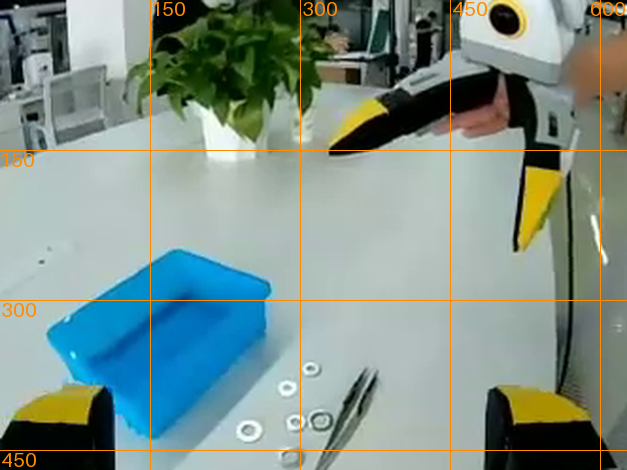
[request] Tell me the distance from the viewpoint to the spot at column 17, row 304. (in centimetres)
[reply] Relative to the camera, the spot at column 17, row 304 sits at a depth of 35.9 centimetres.
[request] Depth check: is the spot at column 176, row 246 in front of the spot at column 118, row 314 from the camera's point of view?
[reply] No.
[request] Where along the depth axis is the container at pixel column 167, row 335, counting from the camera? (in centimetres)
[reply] Looking through the camera, the container at pixel column 167, row 335 is about 34.6 centimetres away.
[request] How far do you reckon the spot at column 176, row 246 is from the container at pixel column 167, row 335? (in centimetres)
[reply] The distance of the spot at column 176, row 246 from the container at pixel column 167, row 335 is about 17.1 centimetres.
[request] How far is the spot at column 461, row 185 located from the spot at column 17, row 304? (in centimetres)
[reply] Between the spot at column 461, row 185 and the spot at column 17, row 304, the distance is 71.2 centimetres.
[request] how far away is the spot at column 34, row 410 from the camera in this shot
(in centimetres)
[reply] By my estimate, the spot at column 34, row 410 is 7.6 centimetres from the camera.
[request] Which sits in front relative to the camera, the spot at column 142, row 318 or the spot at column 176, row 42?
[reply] In the comparison between the spot at column 142, row 318 and the spot at column 176, row 42, the closer to the camera is the spot at column 142, row 318.
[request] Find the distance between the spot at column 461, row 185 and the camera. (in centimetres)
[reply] The depth of the spot at column 461, row 185 is 68.9 centimetres.
